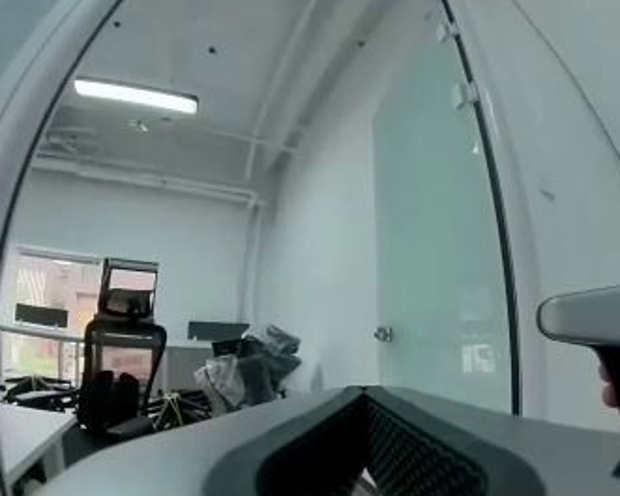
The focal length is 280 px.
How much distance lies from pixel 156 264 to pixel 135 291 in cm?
272.2

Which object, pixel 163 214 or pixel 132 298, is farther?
pixel 163 214

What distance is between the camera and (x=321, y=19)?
230.4 cm

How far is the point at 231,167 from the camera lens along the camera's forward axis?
14.690 ft

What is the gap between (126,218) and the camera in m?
3.901

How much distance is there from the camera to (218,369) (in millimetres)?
2214

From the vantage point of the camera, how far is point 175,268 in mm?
3998

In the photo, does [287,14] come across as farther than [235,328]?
No

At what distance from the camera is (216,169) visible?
4390 millimetres

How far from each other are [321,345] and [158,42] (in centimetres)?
357.4

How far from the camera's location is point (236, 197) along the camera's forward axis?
14.257 feet

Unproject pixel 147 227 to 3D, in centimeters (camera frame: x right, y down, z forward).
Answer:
(-238.1, -30.0, 397.9)

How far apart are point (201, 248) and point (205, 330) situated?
3.935 feet

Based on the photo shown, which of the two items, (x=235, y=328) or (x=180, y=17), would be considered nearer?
(x=180, y=17)

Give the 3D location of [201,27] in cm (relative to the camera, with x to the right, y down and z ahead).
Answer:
(-120.7, -226.5, 250.2)

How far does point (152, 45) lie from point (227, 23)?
3.119 ft

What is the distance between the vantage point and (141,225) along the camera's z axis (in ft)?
12.988

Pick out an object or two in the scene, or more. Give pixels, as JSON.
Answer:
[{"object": "pale green glass door", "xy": [435, 262]}]
